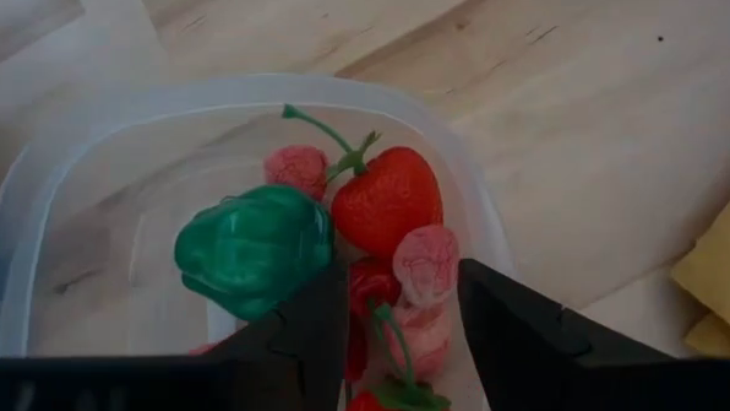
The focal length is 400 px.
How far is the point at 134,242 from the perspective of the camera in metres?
0.181

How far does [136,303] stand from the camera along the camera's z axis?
178 mm

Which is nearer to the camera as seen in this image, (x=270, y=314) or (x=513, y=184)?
(x=270, y=314)

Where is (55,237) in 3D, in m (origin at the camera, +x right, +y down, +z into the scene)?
(-0.145, 0.015, 0.185)

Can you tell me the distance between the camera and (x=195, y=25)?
0.194 m

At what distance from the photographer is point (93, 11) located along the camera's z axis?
0.661 feet

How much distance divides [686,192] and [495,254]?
8.0 cm

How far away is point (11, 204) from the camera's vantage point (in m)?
0.183

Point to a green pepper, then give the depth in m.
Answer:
(254, 247), 0.120 m

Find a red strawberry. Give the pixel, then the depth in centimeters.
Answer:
[385, 200], 12.5 centimeters

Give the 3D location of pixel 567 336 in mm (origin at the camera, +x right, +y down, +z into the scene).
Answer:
(33, 21, 64)

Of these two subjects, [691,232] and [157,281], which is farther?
[157,281]

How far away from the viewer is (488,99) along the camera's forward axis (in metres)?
0.172

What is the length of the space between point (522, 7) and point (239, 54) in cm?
13.1

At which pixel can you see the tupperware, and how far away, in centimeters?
[47,196], 18.7 centimeters

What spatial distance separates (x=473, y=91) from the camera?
17.3cm

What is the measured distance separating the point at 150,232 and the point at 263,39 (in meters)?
0.104

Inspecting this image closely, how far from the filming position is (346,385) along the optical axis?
0.127 meters

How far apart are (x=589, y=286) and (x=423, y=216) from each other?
8.3 centimetres

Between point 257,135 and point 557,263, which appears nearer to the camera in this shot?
point 557,263
